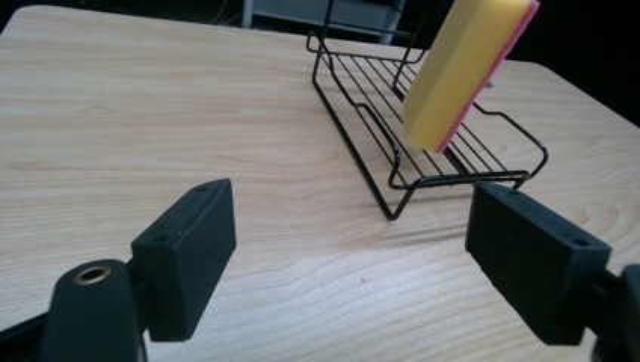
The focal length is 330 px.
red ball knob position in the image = Not in frame
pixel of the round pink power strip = No round pink power strip visible
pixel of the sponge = (461, 73)
